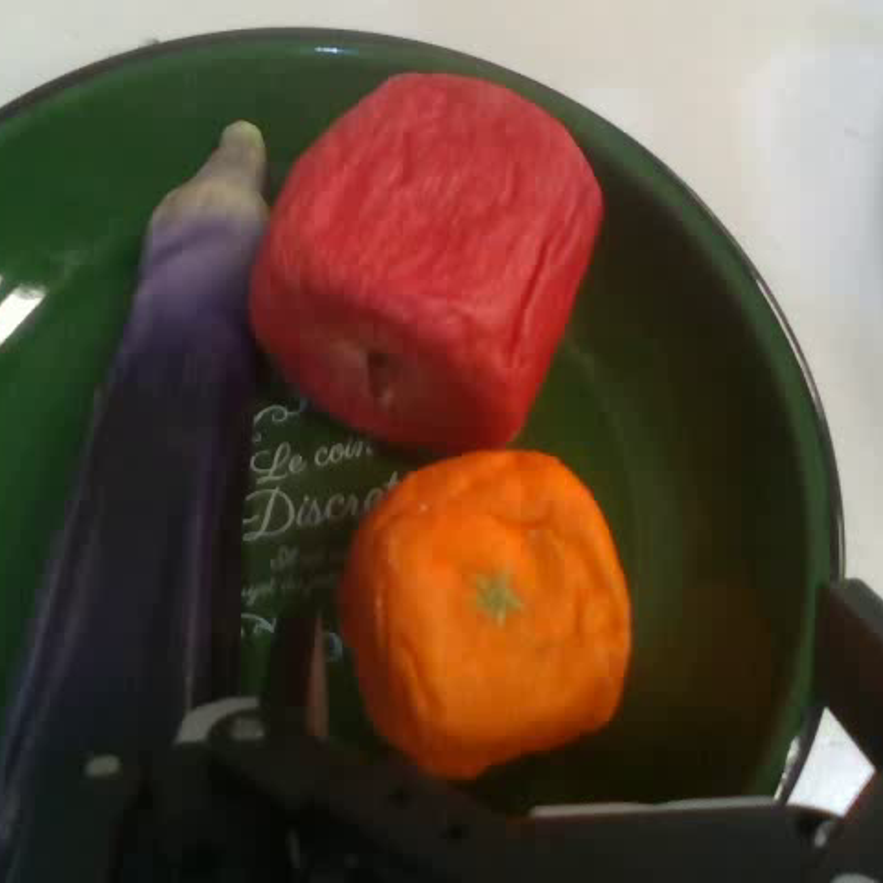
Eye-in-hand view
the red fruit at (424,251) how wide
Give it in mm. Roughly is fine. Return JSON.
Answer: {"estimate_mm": 62}
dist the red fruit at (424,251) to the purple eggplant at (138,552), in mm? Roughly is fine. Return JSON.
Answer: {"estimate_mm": 78}
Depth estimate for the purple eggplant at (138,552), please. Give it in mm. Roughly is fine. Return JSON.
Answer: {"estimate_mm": 209}
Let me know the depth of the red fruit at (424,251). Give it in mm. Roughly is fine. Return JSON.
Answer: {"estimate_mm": 208}
